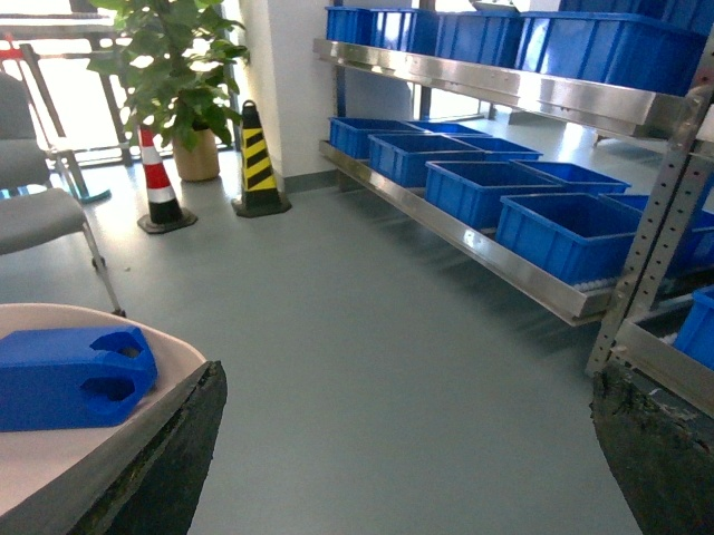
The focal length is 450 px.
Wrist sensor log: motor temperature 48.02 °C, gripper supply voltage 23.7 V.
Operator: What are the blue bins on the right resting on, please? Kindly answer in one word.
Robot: Shelves
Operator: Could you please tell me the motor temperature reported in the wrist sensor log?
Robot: The motor temperature is 48.02 °C.
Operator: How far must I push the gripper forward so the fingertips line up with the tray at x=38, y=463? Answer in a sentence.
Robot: Along the tool axis, the tray at x=38, y=463 sits beyond the tool tip by 0.075m.
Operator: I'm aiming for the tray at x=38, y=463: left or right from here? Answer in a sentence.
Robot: Measured against the claw, the tray at x=38, y=463 lies left.
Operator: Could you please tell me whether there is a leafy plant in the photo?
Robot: Yes, there is a leafy plant in the photo.
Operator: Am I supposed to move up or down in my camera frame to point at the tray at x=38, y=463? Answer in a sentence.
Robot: Seen from the hand camera, aiming at the tray at x=38, y=463 calls for a shift down.
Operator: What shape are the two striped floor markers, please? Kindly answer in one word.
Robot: Cone
